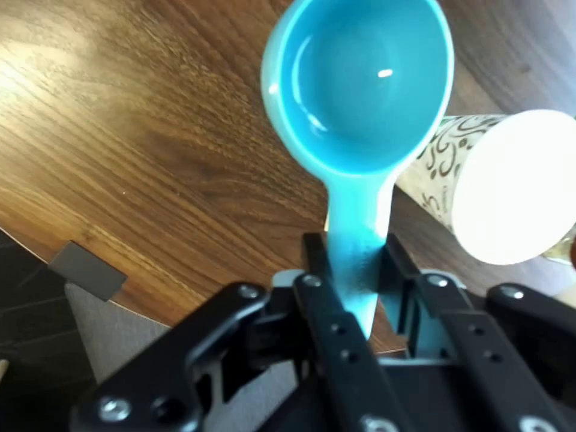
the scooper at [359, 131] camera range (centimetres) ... 16.4
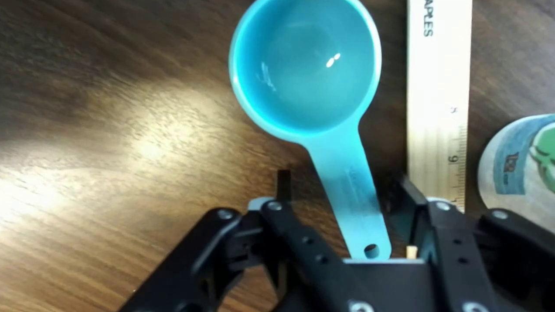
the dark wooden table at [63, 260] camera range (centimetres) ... 18.2
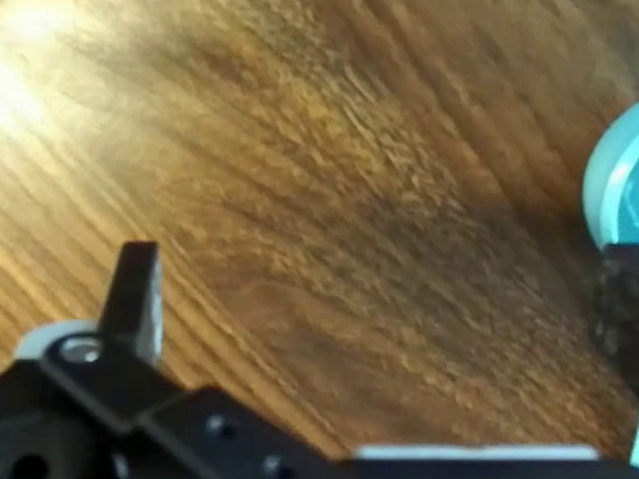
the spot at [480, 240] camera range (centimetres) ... 24.7
